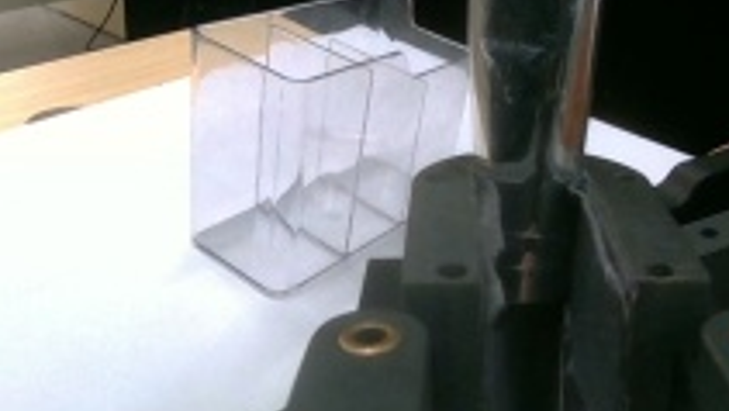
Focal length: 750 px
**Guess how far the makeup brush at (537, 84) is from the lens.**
8.1 centimetres.

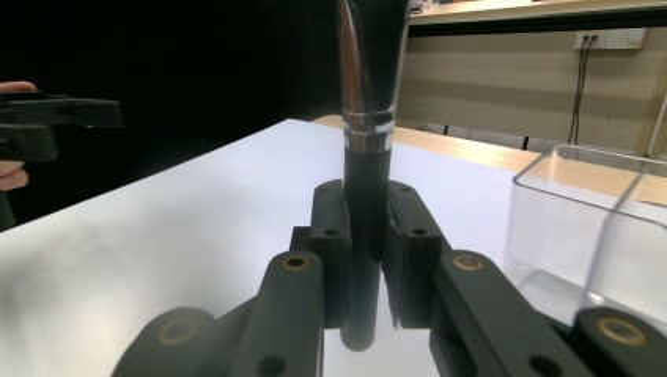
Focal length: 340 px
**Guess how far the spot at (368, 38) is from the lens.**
6.1 centimetres.

